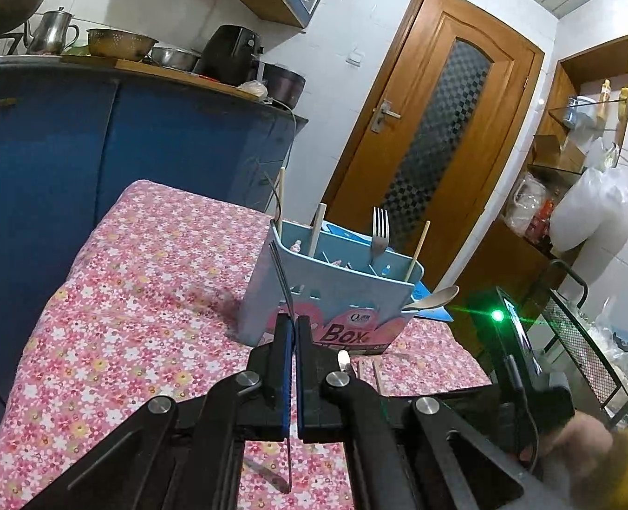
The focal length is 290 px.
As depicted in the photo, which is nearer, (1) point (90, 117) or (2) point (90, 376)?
(2) point (90, 376)

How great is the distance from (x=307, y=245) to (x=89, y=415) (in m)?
0.25

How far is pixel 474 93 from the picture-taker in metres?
1.21

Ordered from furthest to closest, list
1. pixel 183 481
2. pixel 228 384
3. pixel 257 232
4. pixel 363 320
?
pixel 257 232 → pixel 363 320 → pixel 228 384 → pixel 183 481

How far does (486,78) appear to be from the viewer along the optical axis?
1.15 metres

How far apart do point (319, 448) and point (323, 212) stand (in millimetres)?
214

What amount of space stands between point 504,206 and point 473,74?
75.3 centimetres

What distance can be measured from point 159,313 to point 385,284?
0.22m

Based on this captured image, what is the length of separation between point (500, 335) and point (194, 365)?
0.23 m

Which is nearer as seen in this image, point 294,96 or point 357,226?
point 294,96

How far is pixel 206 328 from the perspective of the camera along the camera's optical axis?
25.7 cm

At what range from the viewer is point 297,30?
1.30 meters

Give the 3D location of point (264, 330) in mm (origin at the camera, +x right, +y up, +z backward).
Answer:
(-46, -72, -261)

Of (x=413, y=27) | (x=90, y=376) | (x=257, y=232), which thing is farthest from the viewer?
(x=413, y=27)

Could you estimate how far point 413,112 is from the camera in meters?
1.29

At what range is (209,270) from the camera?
333 millimetres

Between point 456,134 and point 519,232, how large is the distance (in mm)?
620

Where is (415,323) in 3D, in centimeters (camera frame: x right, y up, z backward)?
(16.7, -11.1, -43.8)

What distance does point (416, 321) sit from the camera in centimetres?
44.1

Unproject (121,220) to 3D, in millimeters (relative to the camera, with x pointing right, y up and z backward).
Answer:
(-261, 47, -324)

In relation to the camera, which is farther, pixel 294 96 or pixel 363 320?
pixel 294 96

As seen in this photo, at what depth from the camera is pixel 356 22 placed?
122.4cm

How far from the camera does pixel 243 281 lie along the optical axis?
1.133 ft
